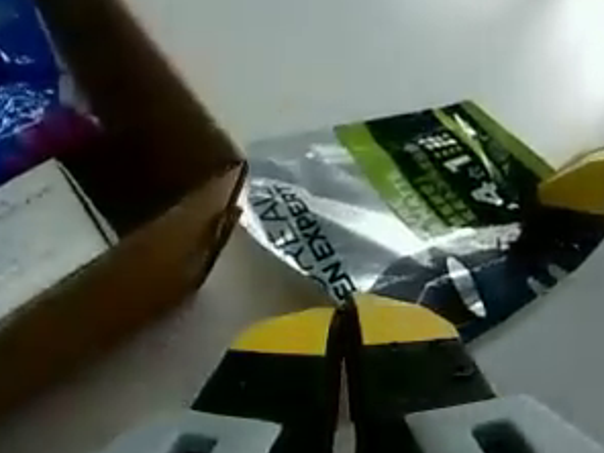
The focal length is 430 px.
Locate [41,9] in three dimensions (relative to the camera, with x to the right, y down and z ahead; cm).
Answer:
(-8.5, -6.2, 10.6)

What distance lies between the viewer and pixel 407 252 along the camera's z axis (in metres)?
0.163

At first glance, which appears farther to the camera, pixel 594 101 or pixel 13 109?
pixel 594 101

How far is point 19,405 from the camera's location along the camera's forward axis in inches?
4.38

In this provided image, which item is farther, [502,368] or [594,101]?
[594,101]

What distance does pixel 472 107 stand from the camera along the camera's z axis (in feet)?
0.727

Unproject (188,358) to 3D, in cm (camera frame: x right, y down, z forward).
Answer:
(-3.8, 4.6, 13.9)

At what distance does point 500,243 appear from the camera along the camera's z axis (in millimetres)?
172

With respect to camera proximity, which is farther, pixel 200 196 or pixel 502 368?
pixel 502 368

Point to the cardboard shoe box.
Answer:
(98, 296)

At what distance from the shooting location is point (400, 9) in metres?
0.264

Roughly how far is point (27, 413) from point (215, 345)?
0.072 m

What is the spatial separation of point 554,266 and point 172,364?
15.9cm

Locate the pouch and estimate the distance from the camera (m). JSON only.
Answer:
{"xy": [415, 221], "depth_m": 0.171}

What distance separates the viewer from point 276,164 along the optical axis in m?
0.172

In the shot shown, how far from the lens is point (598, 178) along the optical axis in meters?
0.153

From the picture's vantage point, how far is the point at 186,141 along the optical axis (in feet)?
0.267

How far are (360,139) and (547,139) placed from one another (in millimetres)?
151

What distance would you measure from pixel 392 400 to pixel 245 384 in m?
0.027
